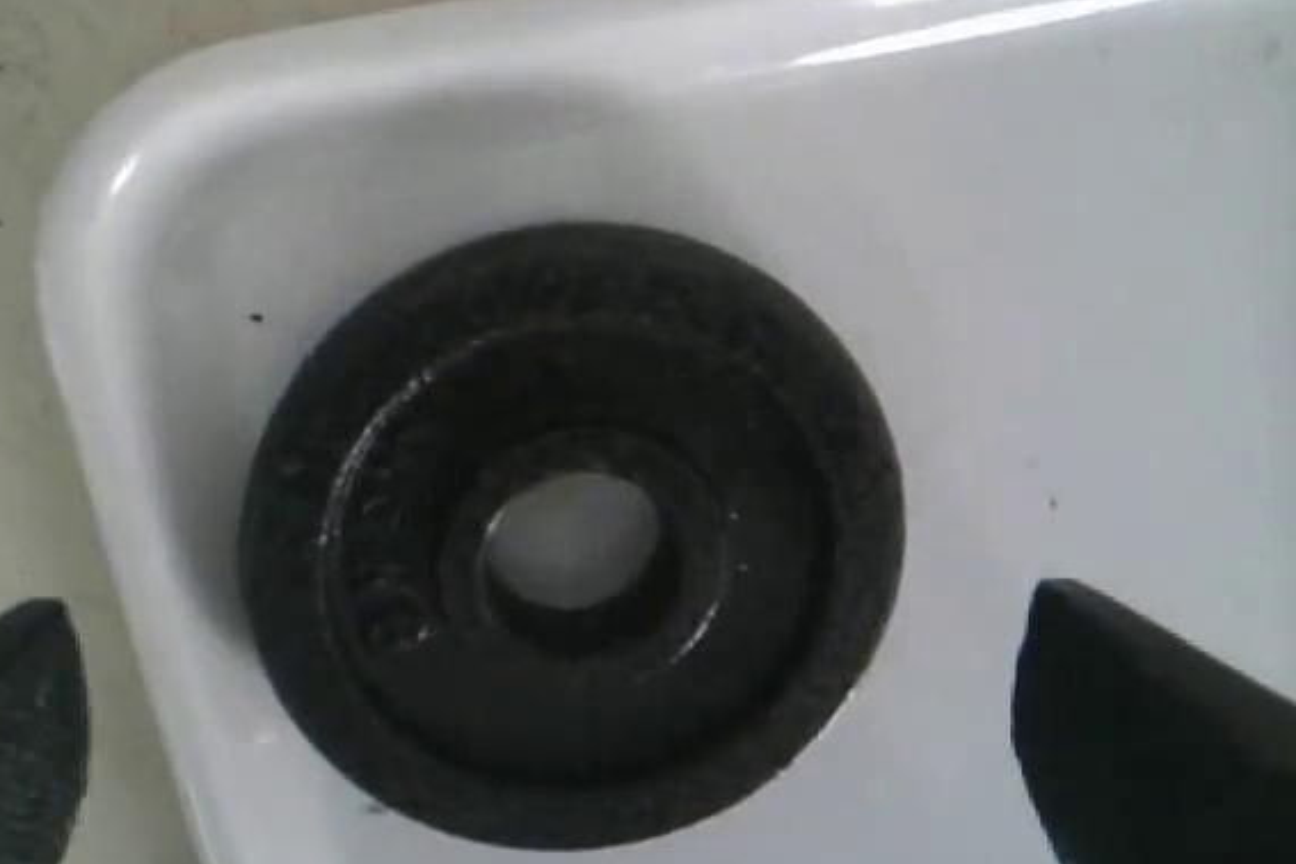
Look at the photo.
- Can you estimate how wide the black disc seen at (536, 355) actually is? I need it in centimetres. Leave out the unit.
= 9.0
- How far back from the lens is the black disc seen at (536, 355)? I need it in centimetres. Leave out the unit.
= 14.7
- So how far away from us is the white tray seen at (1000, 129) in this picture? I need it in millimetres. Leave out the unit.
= 161
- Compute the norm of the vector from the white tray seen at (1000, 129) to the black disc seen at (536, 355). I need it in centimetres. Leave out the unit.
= 7.5
